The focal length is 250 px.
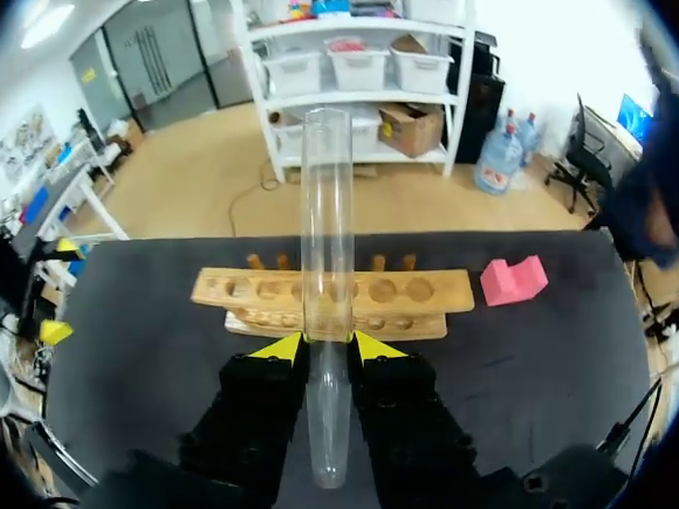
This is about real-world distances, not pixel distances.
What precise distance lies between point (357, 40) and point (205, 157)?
1.736 m

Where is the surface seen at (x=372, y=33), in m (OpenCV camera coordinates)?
(0.216, -1.380, 1.073)

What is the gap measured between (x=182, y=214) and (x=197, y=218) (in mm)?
172

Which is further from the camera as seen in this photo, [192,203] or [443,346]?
[192,203]

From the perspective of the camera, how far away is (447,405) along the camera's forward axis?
19.9 centimetres

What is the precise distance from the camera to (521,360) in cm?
21.0

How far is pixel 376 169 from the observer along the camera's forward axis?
62.85 inches

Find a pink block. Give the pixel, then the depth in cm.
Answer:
(515, 279), 24.7 cm

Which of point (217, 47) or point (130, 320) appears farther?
point (217, 47)

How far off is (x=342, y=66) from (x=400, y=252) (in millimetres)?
1118

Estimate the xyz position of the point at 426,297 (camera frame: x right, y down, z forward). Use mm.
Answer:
(67, 34, 182)

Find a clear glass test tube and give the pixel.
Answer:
(327,241)

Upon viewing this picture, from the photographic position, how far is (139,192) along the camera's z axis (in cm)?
175.9

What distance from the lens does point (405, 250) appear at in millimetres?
309

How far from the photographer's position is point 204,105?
8.451ft

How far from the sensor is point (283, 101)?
111.3cm

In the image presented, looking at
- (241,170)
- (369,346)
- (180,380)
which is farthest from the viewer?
(241,170)

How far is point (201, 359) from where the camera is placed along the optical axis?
0.238 m

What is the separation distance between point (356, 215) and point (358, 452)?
49.89 inches

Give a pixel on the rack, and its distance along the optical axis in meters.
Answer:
[388,289], 0.188 meters
